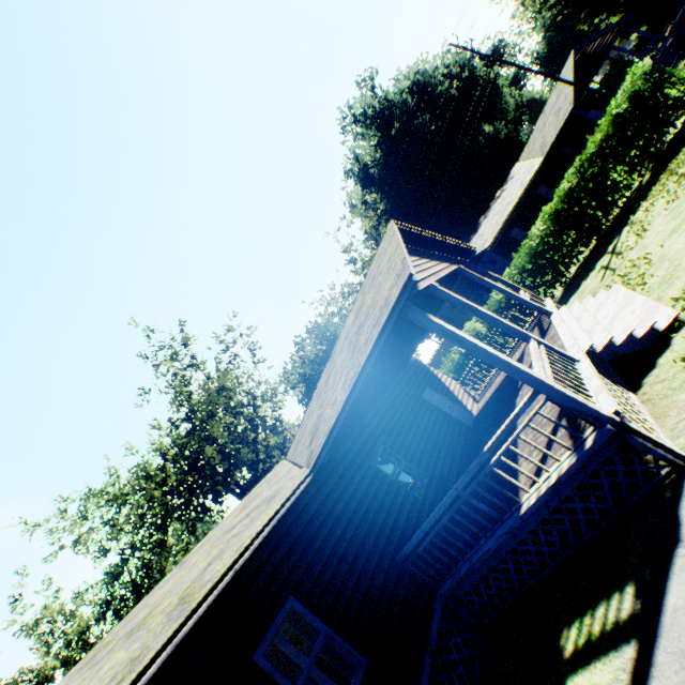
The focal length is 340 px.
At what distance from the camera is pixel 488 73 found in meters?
51.5

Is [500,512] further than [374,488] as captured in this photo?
No

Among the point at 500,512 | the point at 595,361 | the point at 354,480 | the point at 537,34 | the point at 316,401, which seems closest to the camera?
the point at 500,512

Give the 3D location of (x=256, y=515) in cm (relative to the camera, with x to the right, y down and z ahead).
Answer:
(-175, 351, 695)

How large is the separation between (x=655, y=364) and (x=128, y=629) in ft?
37.2

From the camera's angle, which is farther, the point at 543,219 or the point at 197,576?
the point at 543,219

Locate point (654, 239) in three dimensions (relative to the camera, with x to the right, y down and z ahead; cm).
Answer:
(910, -301, 998)

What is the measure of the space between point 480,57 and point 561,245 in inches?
489

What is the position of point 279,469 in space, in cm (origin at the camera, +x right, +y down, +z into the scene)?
(-224, 454, 1226)

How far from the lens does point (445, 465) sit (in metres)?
10.6

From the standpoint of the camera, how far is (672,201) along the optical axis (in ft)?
33.7

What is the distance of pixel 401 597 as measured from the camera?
6.69 meters

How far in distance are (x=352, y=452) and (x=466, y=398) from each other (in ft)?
24.7

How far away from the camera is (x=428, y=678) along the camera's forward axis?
5.64m

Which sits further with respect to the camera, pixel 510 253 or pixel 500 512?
pixel 510 253

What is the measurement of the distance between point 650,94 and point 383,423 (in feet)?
54.2

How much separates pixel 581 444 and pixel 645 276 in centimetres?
681

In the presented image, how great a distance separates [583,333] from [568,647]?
600 centimetres

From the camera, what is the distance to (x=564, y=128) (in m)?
30.8

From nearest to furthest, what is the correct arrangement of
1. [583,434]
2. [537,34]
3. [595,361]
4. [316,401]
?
[583,434], [595,361], [316,401], [537,34]

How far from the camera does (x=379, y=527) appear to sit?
7.84 meters

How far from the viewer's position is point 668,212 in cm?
1015

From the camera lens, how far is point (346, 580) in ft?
21.5
